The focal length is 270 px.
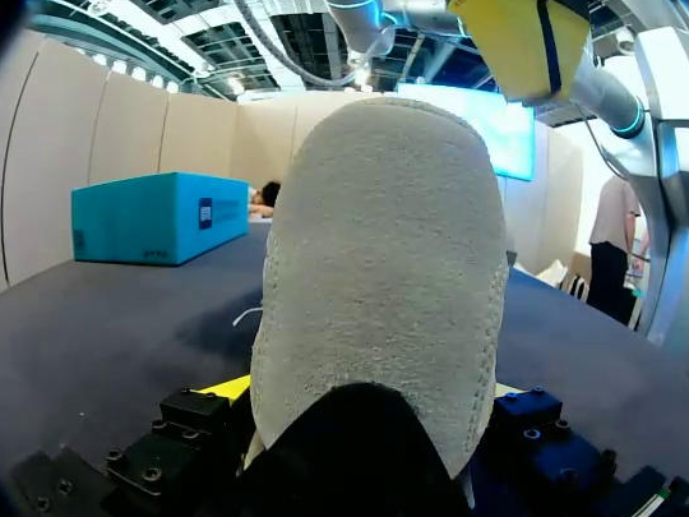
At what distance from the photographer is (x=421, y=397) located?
0.07 meters

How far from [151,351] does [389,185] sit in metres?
0.19

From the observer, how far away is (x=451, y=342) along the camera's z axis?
70 millimetres

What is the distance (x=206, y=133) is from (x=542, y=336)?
2.82 metres

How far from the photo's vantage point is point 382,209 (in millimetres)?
78

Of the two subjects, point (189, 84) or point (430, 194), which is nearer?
point (430, 194)

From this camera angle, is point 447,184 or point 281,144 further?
point 281,144

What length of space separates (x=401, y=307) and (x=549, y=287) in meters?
0.47

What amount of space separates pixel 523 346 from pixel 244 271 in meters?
0.34

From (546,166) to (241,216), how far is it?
2.61m

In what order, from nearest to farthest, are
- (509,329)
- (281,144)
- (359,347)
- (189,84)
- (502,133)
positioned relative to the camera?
1. (359,347)
2. (509,329)
3. (502,133)
4. (281,144)
5. (189,84)

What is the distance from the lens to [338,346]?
7.2 centimetres

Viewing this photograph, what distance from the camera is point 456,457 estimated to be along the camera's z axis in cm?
6.3

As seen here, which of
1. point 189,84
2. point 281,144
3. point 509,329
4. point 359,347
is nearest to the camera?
point 359,347

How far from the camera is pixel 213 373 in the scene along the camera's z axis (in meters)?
0.14

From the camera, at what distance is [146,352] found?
14.5 centimetres

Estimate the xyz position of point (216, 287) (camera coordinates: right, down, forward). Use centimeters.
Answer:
(-15.0, 3.2, 28.8)

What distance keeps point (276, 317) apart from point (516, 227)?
2.49 m

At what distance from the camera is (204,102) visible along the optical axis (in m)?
2.04

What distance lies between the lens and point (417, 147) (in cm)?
7.9

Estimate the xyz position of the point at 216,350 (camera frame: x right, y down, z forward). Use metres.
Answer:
(-0.092, 0.063, 0.168)

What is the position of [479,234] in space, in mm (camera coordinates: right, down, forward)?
(41, -8, 76)
